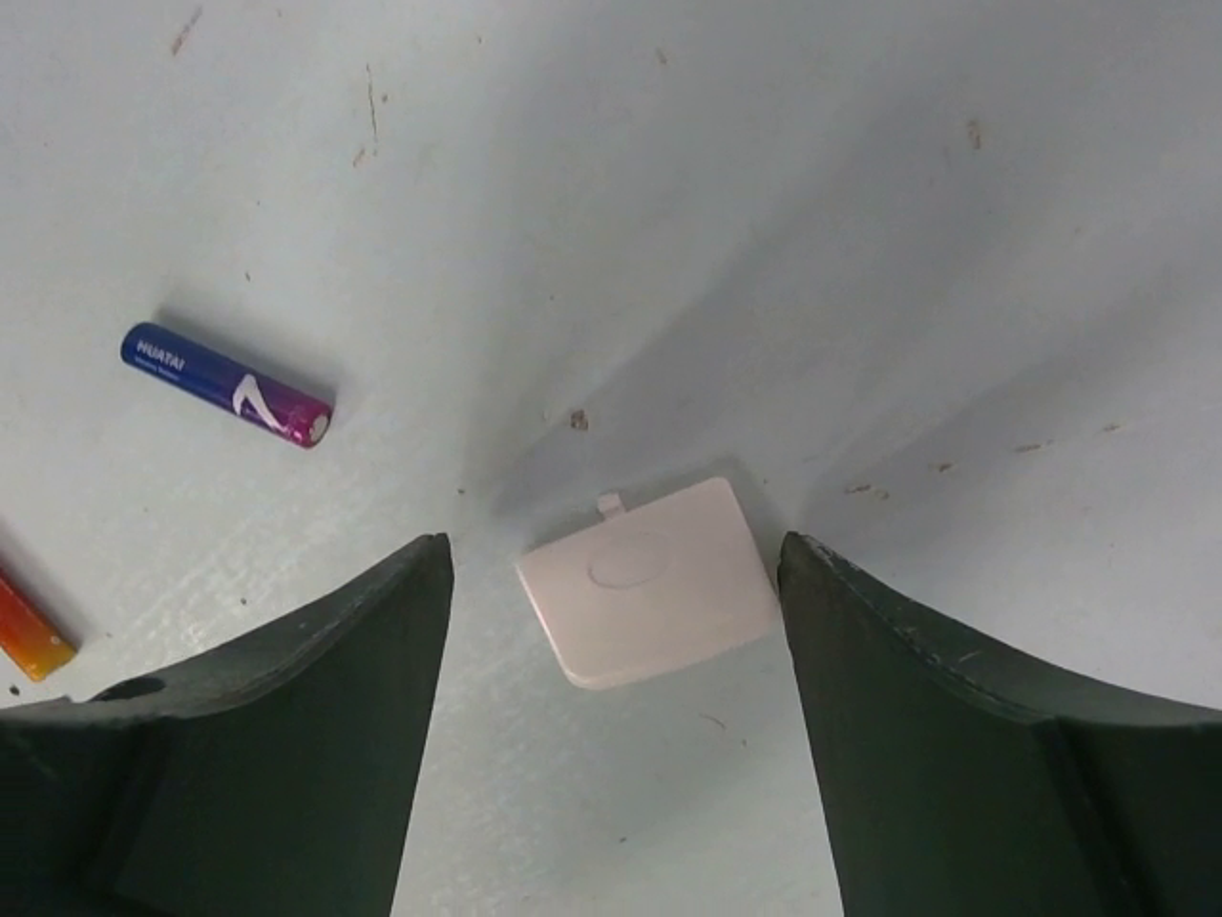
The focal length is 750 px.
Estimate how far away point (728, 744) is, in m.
0.168
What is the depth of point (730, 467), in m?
0.150
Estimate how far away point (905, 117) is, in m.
0.127
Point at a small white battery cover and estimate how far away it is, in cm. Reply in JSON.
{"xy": [655, 591], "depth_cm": 15.8}
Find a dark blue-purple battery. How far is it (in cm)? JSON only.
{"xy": [273, 405], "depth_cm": 15.2}
